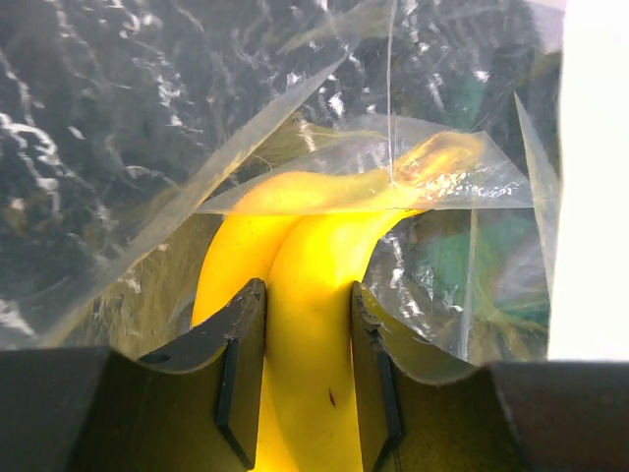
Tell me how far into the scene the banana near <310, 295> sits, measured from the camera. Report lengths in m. 0.137
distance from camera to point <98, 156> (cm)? 26.4
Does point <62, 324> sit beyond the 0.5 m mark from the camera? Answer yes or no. no
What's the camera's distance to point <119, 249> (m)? 0.263
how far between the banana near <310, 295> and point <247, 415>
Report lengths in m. 0.048
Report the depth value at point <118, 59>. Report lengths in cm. 27.8
